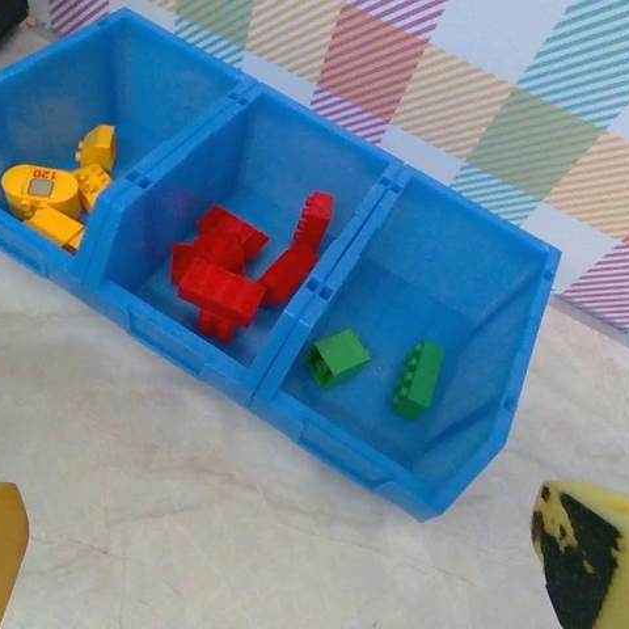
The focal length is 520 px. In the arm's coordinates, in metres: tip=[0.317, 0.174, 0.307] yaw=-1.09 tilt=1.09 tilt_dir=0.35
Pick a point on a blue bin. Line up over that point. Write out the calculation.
Blue bin: pixel (252, 380)
Spot straight below the gripper: (169, 627)
Error right in the picture ~ 0.040 m
Error up in the picture ~ 0.150 m
Picture right, in the arm's axes = (cos(yaw), sin(yaw)) = (cos(-1.09), sin(-1.09)) = (0.462, -0.887)
Picture up, in the arm's axes = (-sin(yaw), cos(yaw)) = (0.887, 0.462)
Move = error right * picture right + error up * picture up = 0.040 * (0.462, -0.887) + 0.150 * (0.887, 0.462) = (0.152, 0.034) m
Target = tip + move = (0.317, 0.174) + (0.152, 0.034) = (0.469, 0.208) m
Distance to move = sqrt(0.152**2 + 0.034**2) = 0.156 m
Lined up to begin with (within 0.02 m)? 0.156 >= 0.02, so no
